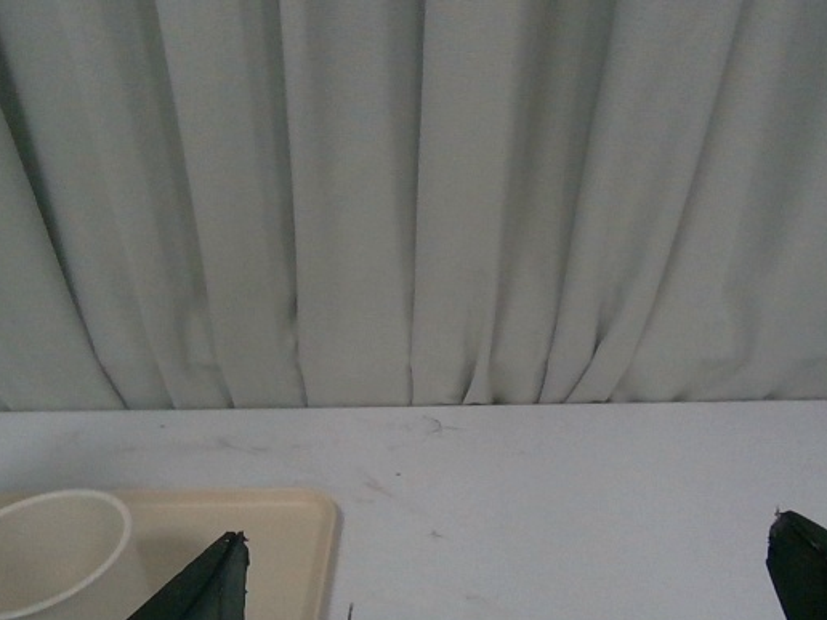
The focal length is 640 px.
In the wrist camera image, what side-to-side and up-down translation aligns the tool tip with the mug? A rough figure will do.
0.23 m left and 0.20 m down
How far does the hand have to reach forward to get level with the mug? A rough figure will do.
~0.19 m
